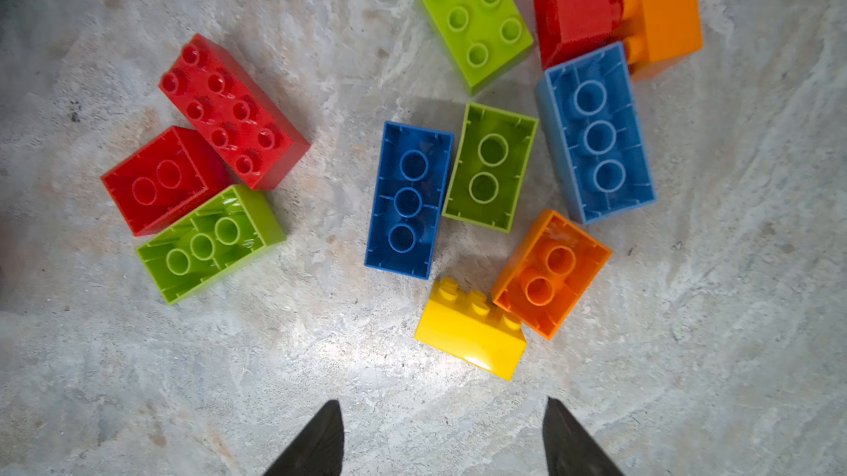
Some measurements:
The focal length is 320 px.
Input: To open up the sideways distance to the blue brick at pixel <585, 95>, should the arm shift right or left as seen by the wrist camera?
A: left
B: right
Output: A: left
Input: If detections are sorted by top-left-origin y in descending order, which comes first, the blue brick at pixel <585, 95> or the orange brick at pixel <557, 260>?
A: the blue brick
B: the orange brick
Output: B: the orange brick
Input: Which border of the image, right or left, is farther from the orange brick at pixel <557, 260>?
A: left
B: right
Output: A: left
